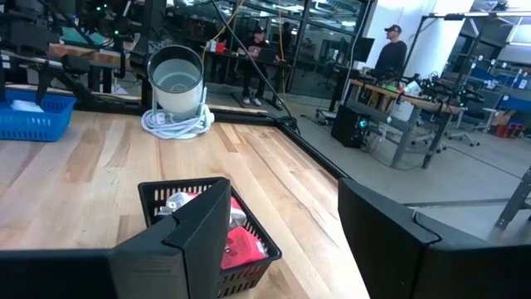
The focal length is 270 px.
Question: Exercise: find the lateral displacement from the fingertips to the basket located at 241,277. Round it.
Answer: 3 centimeters to the left or so.

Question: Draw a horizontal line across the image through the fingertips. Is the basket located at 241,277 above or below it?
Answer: The basket located at 241,277 appears below the fingertips in the image.

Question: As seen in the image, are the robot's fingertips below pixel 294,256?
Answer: No.

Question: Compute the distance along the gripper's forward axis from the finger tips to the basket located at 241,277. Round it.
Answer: 10 centimeters ahead.

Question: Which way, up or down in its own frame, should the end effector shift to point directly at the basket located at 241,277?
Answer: Move down.

